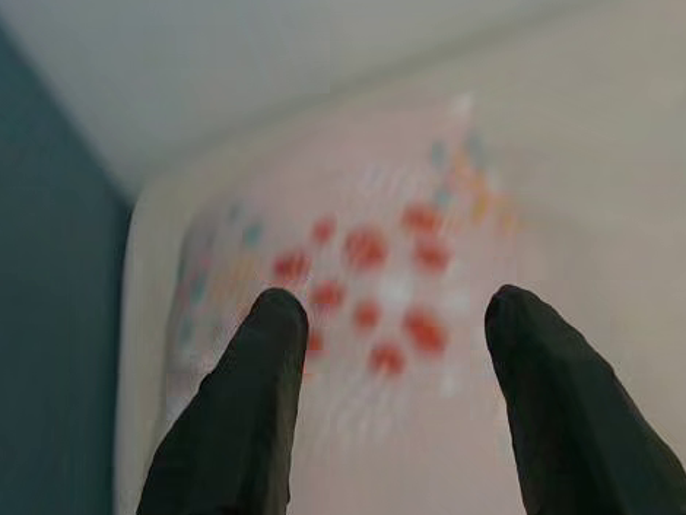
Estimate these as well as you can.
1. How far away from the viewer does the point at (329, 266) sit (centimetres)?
41.9 centimetres
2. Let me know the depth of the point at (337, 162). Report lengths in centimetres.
51.3 centimetres
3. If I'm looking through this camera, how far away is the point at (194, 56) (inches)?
32.6 inches
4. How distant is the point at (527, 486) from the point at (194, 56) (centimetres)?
84.1 centimetres
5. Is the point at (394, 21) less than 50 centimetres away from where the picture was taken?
No
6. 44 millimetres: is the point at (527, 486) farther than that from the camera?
Yes
